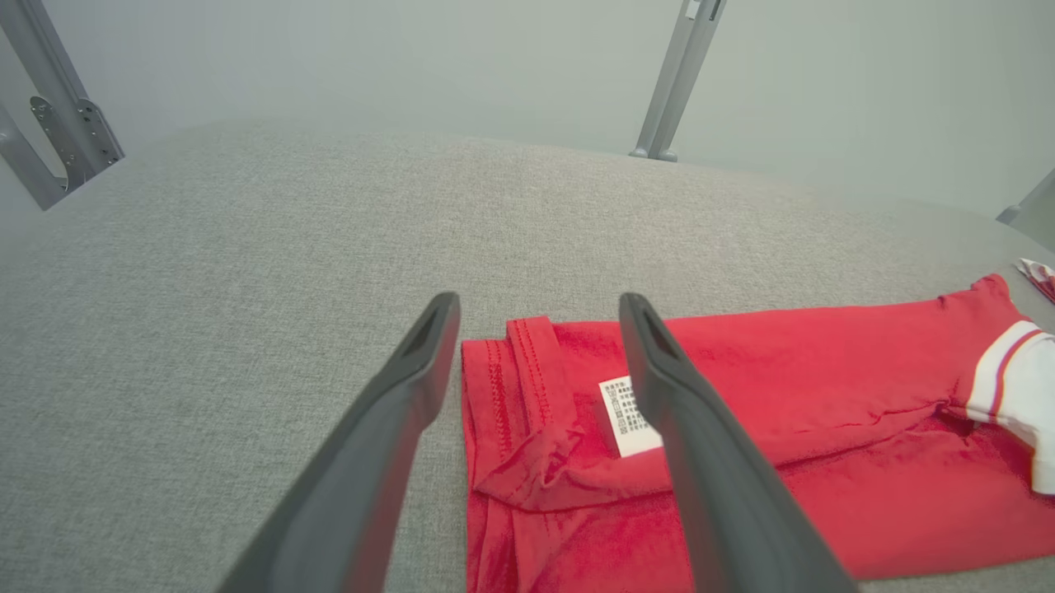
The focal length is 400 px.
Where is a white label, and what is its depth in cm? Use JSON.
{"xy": [639, 439], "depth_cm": 17.1}
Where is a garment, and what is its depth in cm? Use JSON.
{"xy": [859, 385], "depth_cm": 22.1}
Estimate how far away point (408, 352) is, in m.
0.086
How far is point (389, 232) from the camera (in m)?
0.268
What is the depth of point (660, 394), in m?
0.084
